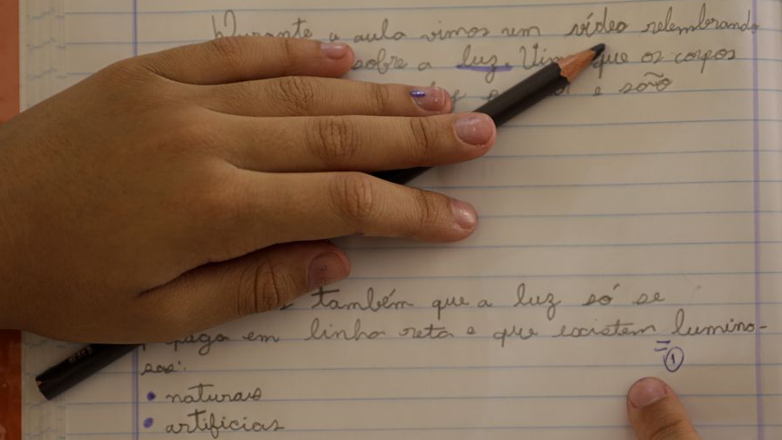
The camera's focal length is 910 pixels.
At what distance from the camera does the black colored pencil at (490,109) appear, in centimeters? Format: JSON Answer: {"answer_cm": 24.0}
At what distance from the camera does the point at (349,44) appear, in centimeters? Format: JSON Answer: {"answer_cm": 24.7}
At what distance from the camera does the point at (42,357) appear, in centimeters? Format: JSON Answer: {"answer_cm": 24.3}
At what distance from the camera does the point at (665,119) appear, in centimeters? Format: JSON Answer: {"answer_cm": 24.4}
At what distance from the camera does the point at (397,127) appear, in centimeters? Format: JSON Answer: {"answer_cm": 23.3}
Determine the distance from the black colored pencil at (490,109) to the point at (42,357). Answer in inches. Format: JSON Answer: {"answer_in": 5.3}
